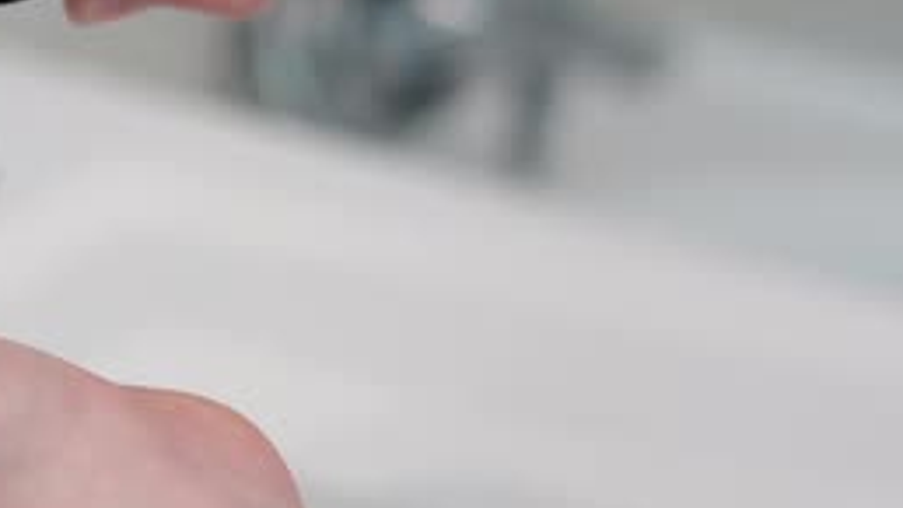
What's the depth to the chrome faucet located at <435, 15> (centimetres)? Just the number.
128.2

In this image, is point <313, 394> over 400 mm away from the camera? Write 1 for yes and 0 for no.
1

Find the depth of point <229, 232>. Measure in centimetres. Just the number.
86.7

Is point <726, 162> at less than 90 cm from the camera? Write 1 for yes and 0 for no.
0

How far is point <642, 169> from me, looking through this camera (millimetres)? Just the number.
1433

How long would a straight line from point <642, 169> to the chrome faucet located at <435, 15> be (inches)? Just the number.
7.6

